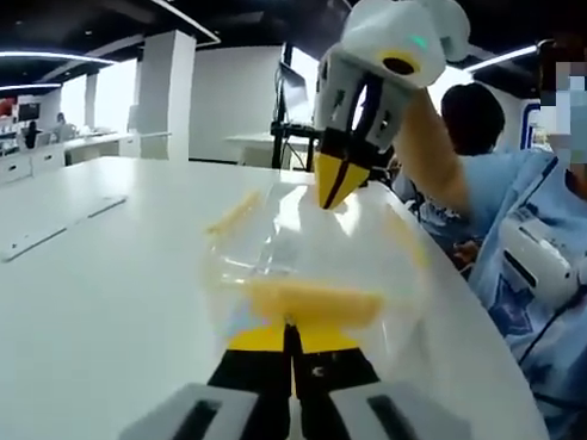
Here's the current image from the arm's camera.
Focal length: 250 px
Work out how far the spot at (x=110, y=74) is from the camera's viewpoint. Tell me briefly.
The distance from the camera to the spot at (x=110, y=74) is 3759 mm.

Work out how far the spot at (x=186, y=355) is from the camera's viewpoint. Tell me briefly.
The distance from the camera to the spot at (x=186, y=355) is 146 mm.

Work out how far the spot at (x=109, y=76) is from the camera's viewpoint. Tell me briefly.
The distance from the camera to the spot at (x=109, y=76) is 3772 mm.

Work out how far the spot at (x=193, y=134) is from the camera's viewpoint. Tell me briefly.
The distance from the camera to the spot at (x=193, y=134) is 4544 mm.

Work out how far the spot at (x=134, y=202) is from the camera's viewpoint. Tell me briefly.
The distance from the camera to the spot at (x=134, y=202) is 414 mm.

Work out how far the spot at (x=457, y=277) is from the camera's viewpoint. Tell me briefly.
The distance from the camera to the spot at (x=457, y=277) is 264 mm.

